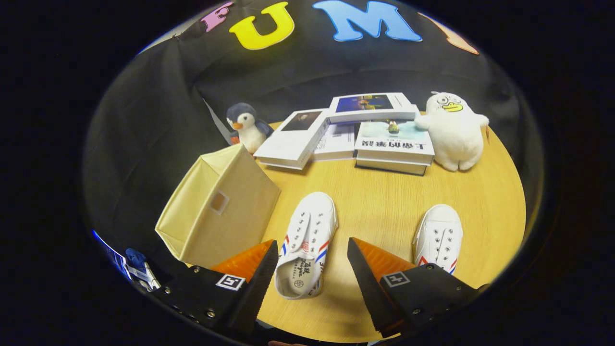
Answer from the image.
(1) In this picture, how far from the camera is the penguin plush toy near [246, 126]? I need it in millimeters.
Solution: 458 mm
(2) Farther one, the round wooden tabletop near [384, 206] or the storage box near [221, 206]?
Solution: The round wooden tabletop
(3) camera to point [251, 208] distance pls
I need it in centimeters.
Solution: 29.9 cm
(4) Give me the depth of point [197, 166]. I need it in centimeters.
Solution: 35.0 cm
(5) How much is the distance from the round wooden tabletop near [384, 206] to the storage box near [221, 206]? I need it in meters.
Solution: 0.302 m
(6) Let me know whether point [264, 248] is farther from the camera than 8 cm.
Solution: Yes
